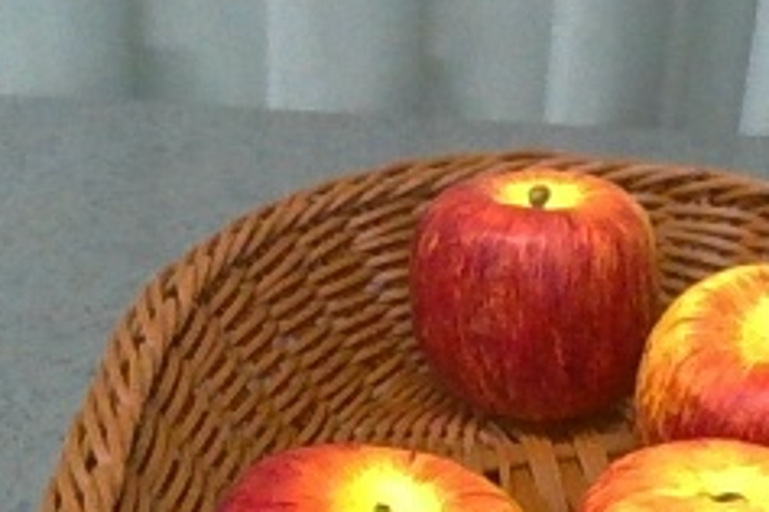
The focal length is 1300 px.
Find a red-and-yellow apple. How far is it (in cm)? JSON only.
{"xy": [530, 257], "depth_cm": 33.9}
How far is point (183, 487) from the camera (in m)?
0.30
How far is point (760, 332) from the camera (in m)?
0.31
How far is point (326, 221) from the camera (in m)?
0.39
